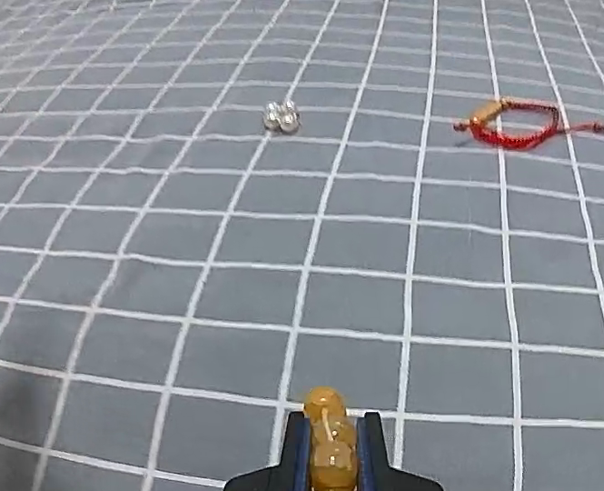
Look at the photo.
Prompt: How do the point at (13, 105) and the point at (249, 267) compare, which is closer to the camera?
Response: The point at (249, 267)

Prompt: What's the distance from my viewpoint to the point at (391, 399)?
Response: Roughly 221 millimetres

Prompt: I'm wondering how far the point at (13, 105) is from the point at (422, 489).
Response: Roughly 457 millimetres

Prompt: Compare the depth of the point at (369, 222) and the point at (422, 489). Which is farther?
Response: The point at (369, 222)

Prompt: What is the depth value of the point at (434, 235)?
Response: Roughly 284 millimetres

Prompt: depth of the point at (25, 227)
Response: Roughly 307 millimetres

Prompt: Say how far the point at (369, 222) is from the point at (434, 235).
Response: Roughly 35 millimetres

